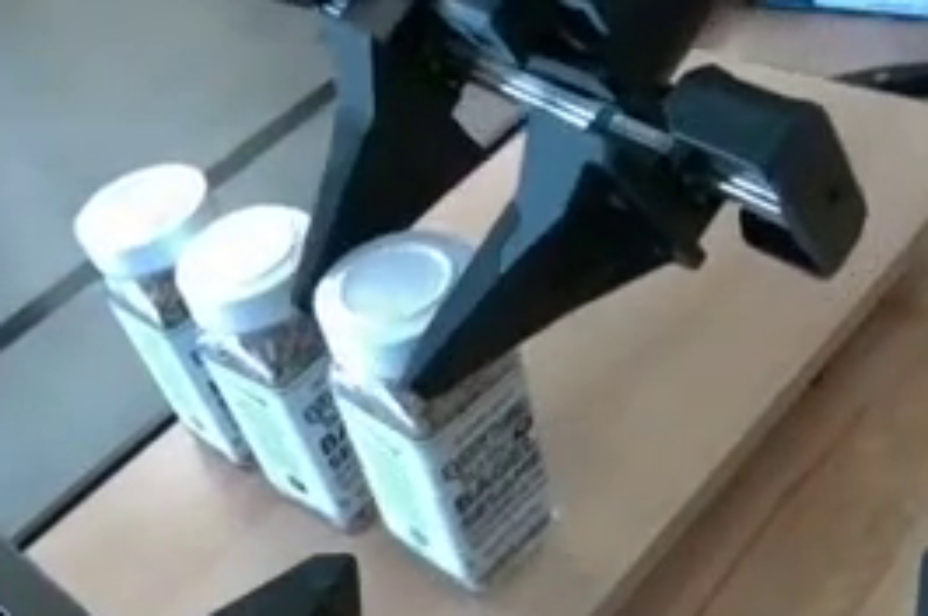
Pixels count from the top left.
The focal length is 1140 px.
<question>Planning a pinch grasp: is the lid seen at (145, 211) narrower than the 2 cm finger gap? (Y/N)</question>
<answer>N</answer>
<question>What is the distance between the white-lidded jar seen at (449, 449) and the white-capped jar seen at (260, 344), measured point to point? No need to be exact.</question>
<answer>7 cm or so.</answer>
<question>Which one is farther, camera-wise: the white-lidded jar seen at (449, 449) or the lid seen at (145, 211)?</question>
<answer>That's the lid.</answer>
